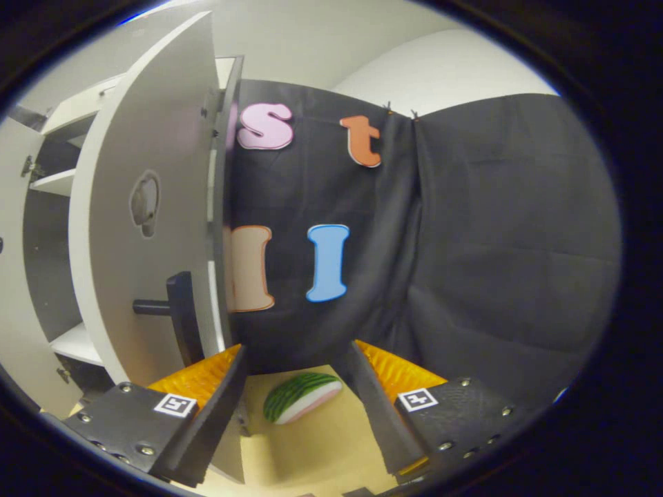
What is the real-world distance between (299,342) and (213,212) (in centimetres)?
70.6

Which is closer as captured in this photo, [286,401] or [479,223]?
[286,401]

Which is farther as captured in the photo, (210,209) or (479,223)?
(479,223)

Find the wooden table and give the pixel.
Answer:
(306, 442)

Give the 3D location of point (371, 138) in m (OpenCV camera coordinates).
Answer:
(0.194, -0.534, 0.841)

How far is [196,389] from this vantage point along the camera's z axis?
0.070 meters

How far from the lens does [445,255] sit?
0.851 m

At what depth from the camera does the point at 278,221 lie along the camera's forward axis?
2.304ft

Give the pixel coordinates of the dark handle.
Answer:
(176,310)

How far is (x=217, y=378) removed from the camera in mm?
86

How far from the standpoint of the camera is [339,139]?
2.530 ft

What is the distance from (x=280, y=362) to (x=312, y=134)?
40.04 inches

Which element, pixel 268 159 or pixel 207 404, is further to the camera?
pixel 268 159

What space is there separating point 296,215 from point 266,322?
44.2cm

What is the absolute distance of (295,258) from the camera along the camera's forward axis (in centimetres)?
74.6

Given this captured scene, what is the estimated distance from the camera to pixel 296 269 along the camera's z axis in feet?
2.476

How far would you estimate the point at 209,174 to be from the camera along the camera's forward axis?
11.37 inches

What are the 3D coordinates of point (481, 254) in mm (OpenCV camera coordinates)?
(578, 20, 711)

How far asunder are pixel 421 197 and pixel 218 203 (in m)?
0.913

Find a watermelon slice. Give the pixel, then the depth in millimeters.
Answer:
(302, 398), 513 millimeters
